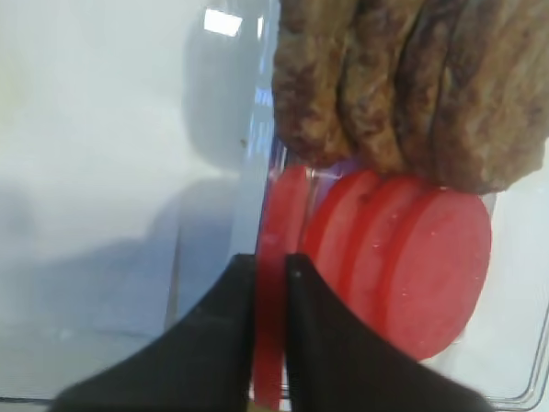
<question>Please give distance of the spot at pixel (520, 186) from the red slice at pixel (268, 303).</question>
<answer>18.5 cm</answer>
<question>Distance of the red slice at pixel (268, 303) from the lens?</question>
<answer>11.1 cm</answer>
<question>Tell me if the spot at pixel (407, 347) is farther away than the spot at pixel (530, 298).</question>
<answer>No</answer>
<question>depth from camera for the spot at pixel (386, 144)</question>
<answer>16.9 cm</answer>
